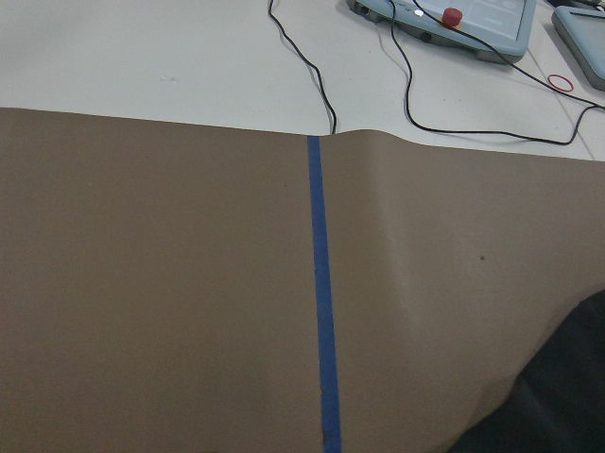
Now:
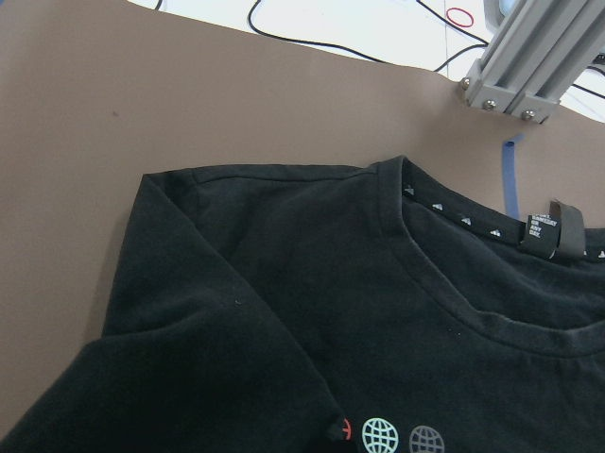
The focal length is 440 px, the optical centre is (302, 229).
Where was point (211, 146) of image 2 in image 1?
[567, 271]
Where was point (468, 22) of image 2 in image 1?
[568, 86]
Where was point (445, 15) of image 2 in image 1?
[549, 82]
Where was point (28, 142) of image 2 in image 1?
[443, 302]
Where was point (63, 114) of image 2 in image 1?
[447, 267]
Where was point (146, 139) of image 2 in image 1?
[520, 276]
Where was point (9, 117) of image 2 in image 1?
[411, 280]
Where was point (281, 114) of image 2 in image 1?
[592, 227]
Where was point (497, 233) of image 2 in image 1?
out of view
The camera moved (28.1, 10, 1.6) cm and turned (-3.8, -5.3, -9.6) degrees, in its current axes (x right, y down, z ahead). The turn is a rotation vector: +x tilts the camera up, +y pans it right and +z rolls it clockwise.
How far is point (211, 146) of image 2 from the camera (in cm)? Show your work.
Same point in image 1: (567, 271)
Lens distortion: small
Corrected for the turn = (567, 271) rotated by (3.8, 5.3, 9.6) degrees = (614, 293)
Shift in x = 614 - 211 = 403 px
Pixels from centre = 614 - 302 = 312 px
Depth = (focal length * move right - pixels from centre * move ahead) / shift = (440 * 28.1 - 312 * 1.6) / 403 = (12364 - 499.2) / 403 = 11864.8 / 403 = 29.4 cm
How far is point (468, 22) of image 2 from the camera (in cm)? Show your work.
Same point in image 1: (568, 86)
Lens distortion: small
Corrected for the turn = (568, 86) rotated by (3.8, 5.3, 9.6) degrees = (659, 97)
Shift in x = 659 - 468 = 191 px
Pixels from centre = 659 - 302 = 357 px
Depth = (focal length * move right - pixels from centre * move ahead) / shift = (440 * 28.1 - 357 * 1.6) / 191 = (12364 - 571.2) / 191 = 11792.8 / 191 = 61.7 cm
